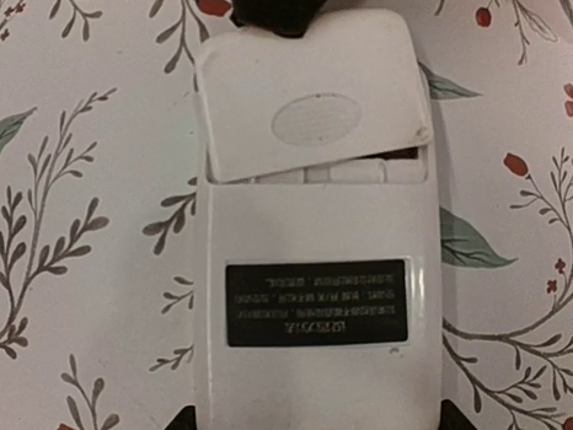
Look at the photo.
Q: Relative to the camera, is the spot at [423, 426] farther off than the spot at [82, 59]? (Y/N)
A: N.
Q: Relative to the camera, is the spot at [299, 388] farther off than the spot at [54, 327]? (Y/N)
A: N.
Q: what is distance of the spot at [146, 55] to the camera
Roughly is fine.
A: ~112 millimeters.
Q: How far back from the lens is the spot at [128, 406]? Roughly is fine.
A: ~99 millimeters.
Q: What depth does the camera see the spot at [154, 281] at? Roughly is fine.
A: ~103 millimeters.
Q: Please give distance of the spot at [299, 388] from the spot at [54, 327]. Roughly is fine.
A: ~70 millimeters.
